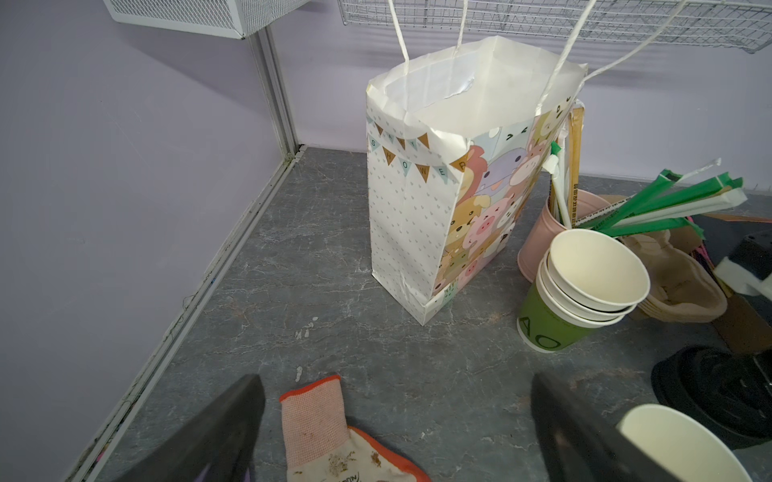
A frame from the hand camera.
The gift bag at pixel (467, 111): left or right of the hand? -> Right
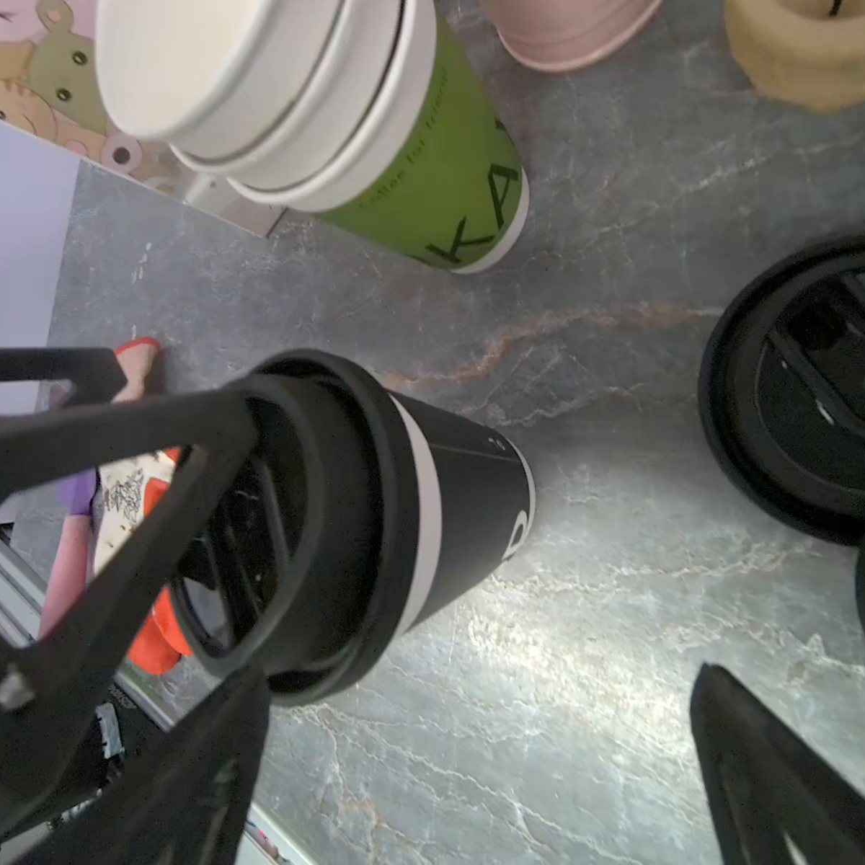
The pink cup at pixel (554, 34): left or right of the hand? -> Right
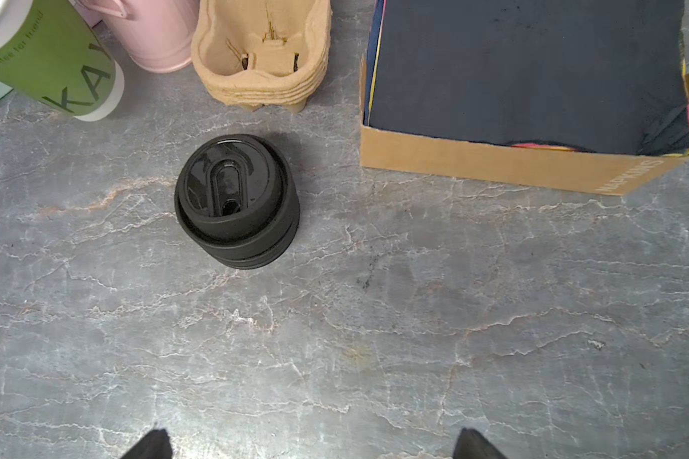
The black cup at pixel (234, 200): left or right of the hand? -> Left
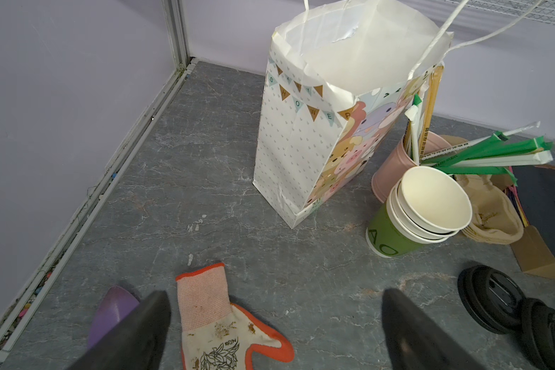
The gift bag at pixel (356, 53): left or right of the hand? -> Right
